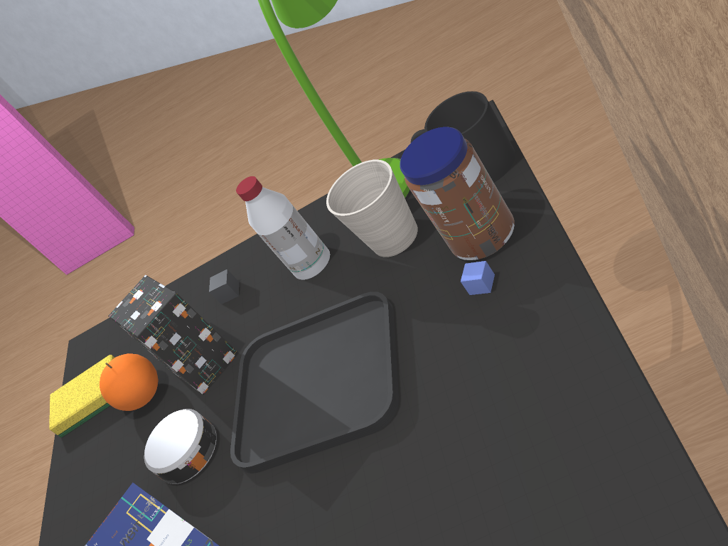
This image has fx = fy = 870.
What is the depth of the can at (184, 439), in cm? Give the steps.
Real size ≈ 8.2 cm
Edges: (158, 475), (202, 416)
Size in pixels = √((202 − 158)² + (475 − 416)²) = 74 px
Depth = focal length × real size / size in pixels = 870 × 8.2 / 74 = 96.4 cm
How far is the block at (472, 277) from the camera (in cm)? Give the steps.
Real size ≈ 3.8 cm
Edges: (460, 279), (494, 276)
Size in pixels = √((494 − 460)² + (279 − 276)²) = 34 px
Depth = focal length × real size / size in pixels = 870 × 3.8 / 34 = 97.2 cm
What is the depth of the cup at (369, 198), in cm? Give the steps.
Real size ≈ 12.1 cm
Edges: (344, 172), (412, 241)
Size in pixels = √((412 − 344)² + (241 − 172)²) = 97 px
Depth = focal length × real size / size in pixels = 870 × 12.1 / 97 = 108.5 cm
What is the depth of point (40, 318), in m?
3.423
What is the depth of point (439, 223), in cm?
96.0
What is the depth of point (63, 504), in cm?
109.3
